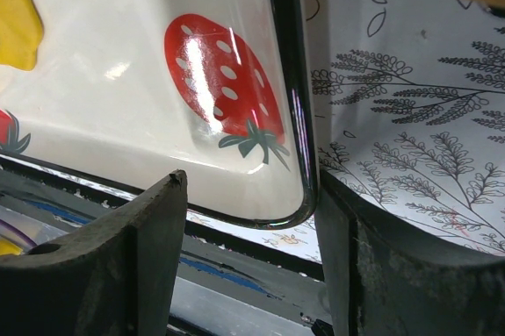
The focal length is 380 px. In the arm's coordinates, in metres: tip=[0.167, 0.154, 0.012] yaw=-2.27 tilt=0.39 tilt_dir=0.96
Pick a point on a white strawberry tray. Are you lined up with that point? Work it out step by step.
White strawberry tray: at (150, 95)
Where the gripper would land: (256, 161)
Error right in the picture ~ -0.044 m
Error up in the picture ~ 0.022 m
Picture right, in the arm's axes = (cos(yaw), sin(yaw)) = (cos(-2.27), sin(-2.27)) = (-0.644, -0.765)
Picture up, in the arm's axes = (-sin(yaw), cos(yaw)) = (0.765, -0.644)
Move = error right * picture right + error up * picture up = -0.044 * (-0.644, -0.765) + 0.022 * (0.765, -0.644) = (0.045, 0.019) m
New position = tip + move = (0.167, 0.154) + (0.045, 0.019) = (0.212, 0.173) m
Length of the move = sqrt(0.045**2 + 0.019**2) = 0.049 m
Lined up (within 0.02 m)? 0.049 >= 0.02, so no
